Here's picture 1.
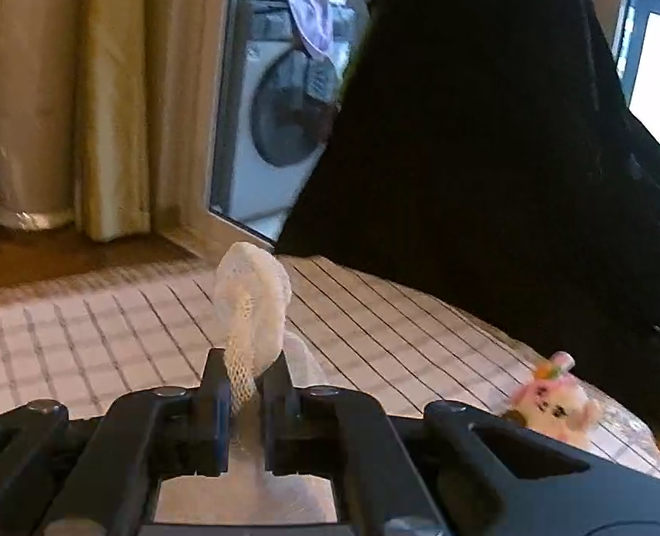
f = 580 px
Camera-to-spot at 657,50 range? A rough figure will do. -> About 87 inches from the camera.
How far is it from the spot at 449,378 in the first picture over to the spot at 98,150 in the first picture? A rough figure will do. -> Approximately 52 inches.
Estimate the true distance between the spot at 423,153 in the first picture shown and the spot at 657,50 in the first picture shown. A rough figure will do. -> Straight line: 81 inches.
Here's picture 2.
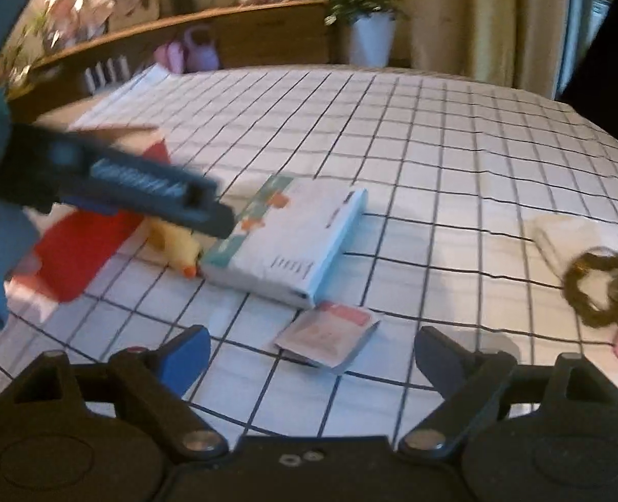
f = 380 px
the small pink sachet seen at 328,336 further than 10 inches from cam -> No
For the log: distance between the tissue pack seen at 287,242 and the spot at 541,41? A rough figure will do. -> It's about 58 inches.
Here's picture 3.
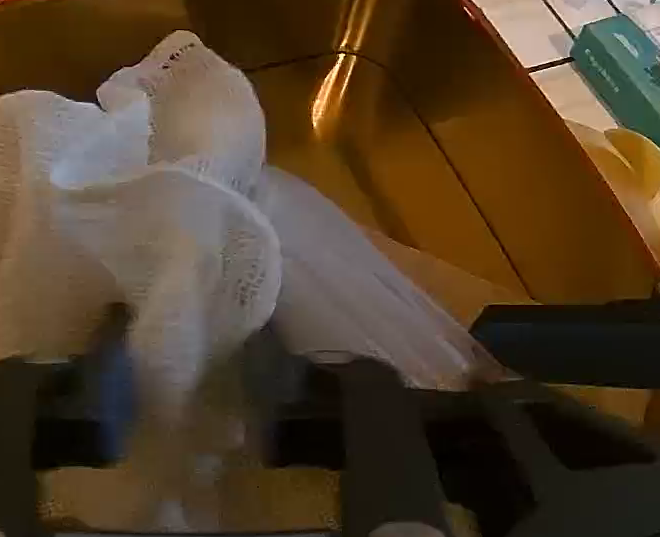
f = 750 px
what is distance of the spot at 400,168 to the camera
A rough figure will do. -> Somewhere near 9 inches.
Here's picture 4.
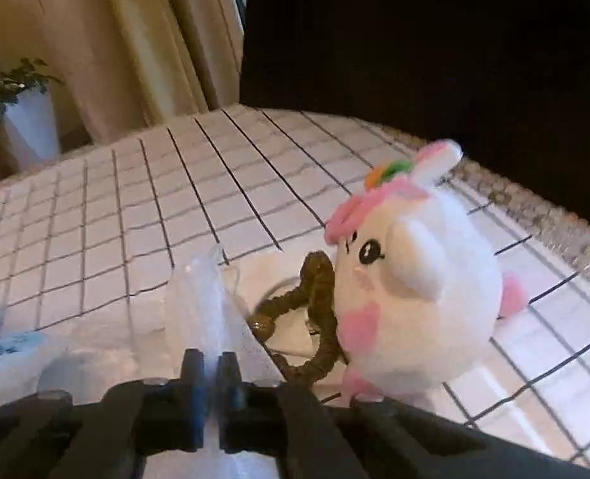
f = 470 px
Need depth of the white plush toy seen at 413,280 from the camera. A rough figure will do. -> Roughly 8 inches from the viewpoint.
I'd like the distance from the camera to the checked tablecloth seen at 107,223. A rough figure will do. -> It's 16 inches away.
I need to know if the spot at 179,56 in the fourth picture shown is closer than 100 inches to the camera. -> Yes
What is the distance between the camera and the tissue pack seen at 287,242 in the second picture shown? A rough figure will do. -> Roughly 10 inches.
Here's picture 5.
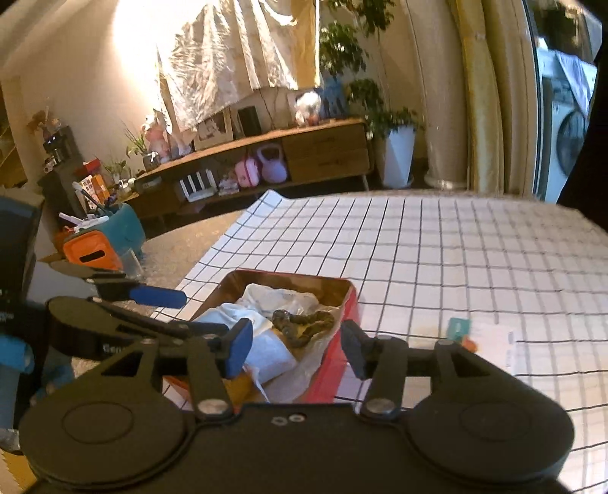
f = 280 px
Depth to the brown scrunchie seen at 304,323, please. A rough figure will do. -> It's roughly 12 inches from the lens.
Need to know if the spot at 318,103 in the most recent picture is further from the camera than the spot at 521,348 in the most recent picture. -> Yes
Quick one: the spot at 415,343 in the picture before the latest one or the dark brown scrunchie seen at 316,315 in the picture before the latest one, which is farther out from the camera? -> That's the dark brown scrunchie seen at 316,315 in the picture before the latest one.
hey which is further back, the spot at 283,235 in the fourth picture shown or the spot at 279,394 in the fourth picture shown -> The spot at 283,235 in the fourth picture shown is the more distant one.
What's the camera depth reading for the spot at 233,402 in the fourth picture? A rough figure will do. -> Estimated at 4 inches.
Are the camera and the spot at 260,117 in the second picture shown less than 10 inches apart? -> No
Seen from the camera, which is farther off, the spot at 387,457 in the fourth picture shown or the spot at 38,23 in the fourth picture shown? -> I think the spot at 38,23 in the fourth picture shown.
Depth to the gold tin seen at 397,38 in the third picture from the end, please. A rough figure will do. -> Approximately 9 inches.
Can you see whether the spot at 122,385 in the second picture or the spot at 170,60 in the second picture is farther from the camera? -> The spot at 170,60 in the second picture is further away.
